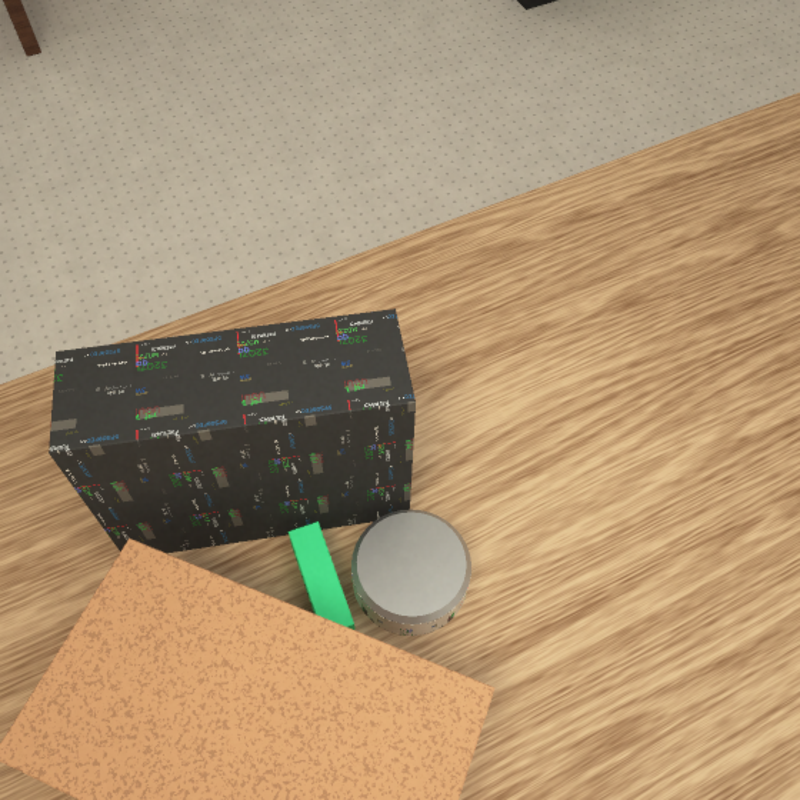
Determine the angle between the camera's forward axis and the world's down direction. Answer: 33 degrees
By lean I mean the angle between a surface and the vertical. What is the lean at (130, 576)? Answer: 90 degrees
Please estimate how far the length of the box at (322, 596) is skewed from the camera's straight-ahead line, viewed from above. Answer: 22 degrees
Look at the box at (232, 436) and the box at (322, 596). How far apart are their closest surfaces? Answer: 0.5 cm
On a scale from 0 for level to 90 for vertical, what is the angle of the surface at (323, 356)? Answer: 0 degrees
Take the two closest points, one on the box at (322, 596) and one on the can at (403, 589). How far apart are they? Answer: 0.9 cm
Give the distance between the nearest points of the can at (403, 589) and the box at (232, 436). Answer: 0.7 cm
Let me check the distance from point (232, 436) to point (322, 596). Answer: 14.5 cm
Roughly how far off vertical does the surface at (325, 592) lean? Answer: 90 degrees
